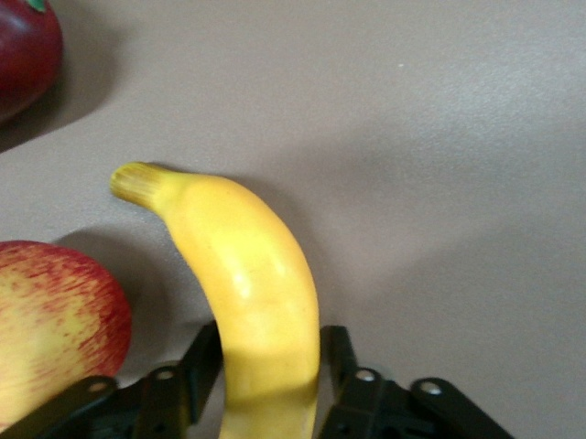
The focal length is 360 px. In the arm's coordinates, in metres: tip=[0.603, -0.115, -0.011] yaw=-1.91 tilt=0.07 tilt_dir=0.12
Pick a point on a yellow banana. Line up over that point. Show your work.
Yellow banana: pixel (248, 275)
Spot straight below the gripper: (273, 357)
Offset right in the picture: about -0.003 m
Offset up in the picture: about 0.047 m
Picture right, in the arm's axes = (cos(yaw), sin(yaw)) = (cos(-1.91), sin(-1.91)) = (-0.333, -0.943)
Picture up, in the arm's axes = (-sin(yaw), cos(yaw)) = (0.943, -0.333)
Move = offset right * picture right + offset up * picture up = -0.003 * (-0.333, -0.943) + 0.047 * (0.943, -0.333) = (0.045, -0.013) m
Goal = tip + move = (0.603, -0.115) + (0.045, -0.013) = (0.648, -0.128) m
Length of the move = sqrt(0.045^2 + (-0.013)^2) = 0.047 m
Lined up to begin with (within 0.02 m)? 0.047 >= 0.02, so no
